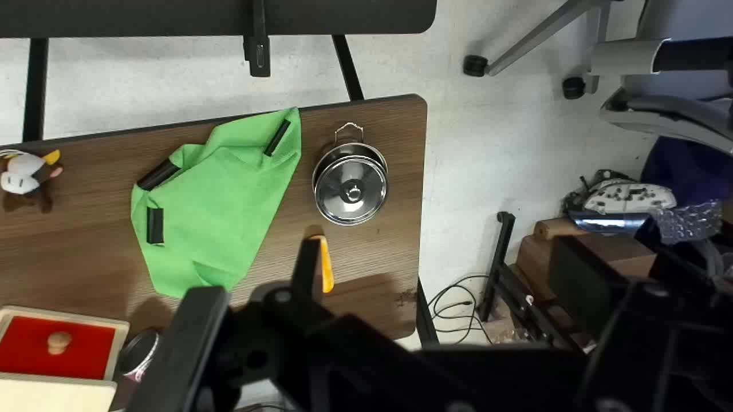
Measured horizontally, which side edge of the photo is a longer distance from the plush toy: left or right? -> right
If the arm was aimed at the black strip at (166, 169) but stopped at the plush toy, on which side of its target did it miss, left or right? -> left
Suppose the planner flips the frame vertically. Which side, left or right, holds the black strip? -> left
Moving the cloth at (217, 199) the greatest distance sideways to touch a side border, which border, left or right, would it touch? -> right
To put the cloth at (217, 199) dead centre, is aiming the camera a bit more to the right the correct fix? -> no
